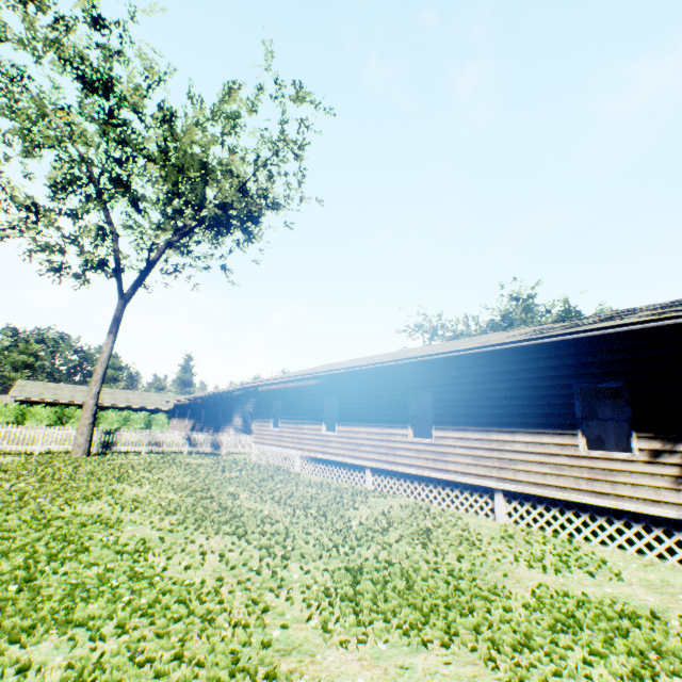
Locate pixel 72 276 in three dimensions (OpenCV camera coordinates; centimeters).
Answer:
(-1438, -346, 1830)

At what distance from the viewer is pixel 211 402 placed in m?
33.0

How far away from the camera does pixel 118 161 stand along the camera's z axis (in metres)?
16.7

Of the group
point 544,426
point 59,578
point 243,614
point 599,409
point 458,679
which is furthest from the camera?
point 599,409

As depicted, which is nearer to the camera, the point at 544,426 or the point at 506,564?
the point at 506,564

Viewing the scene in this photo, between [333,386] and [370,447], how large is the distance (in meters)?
3.54

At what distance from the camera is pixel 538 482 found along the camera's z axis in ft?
27.2

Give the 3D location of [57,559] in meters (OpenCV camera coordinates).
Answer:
(-4.20, 3.24, 5.04)

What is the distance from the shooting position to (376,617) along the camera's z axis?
403cm

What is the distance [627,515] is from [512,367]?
388cm

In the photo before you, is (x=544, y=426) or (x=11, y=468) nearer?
(x=544, y=426)

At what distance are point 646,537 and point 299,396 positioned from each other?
13.5 metres

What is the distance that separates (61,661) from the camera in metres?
3.02

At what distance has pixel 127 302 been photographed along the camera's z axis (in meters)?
19.7

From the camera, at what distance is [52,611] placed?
12.1 feet

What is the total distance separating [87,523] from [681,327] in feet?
40.1

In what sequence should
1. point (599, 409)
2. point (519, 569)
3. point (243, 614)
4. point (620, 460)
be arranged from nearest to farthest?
1. point (243, 614)
2. point (519, 569)
3. point (620, 460)
4. point (599, 409)

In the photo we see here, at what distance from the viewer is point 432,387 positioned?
1125 centimetres

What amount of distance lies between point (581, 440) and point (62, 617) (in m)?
9.44

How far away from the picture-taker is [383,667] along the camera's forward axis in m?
3.22

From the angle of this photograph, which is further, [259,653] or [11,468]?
[11,468]

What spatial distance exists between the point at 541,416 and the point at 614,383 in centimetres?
171

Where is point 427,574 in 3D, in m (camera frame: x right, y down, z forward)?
(1.35, 3.63, 5.29)
